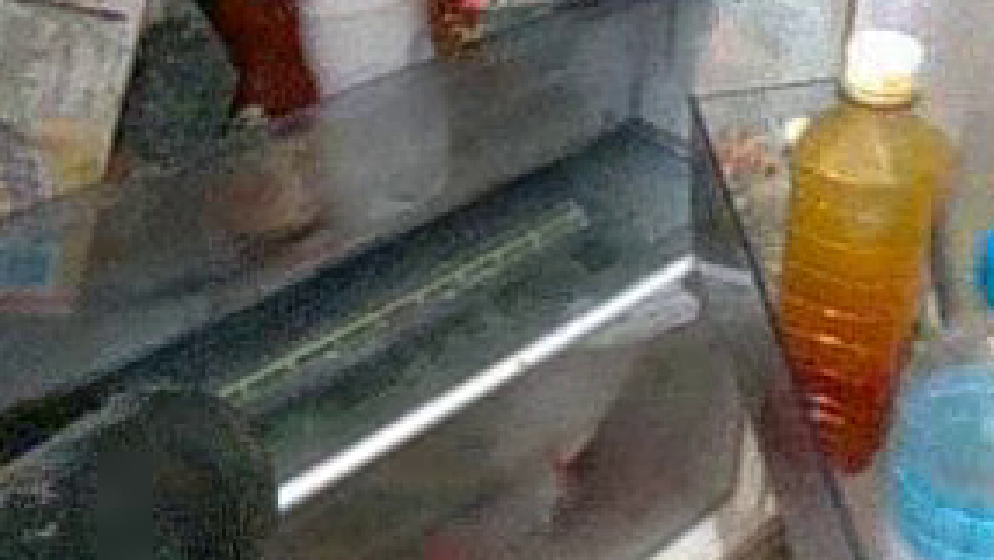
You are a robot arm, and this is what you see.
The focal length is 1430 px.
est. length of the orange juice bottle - 16 centimeters
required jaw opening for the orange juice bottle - 6 centimeters
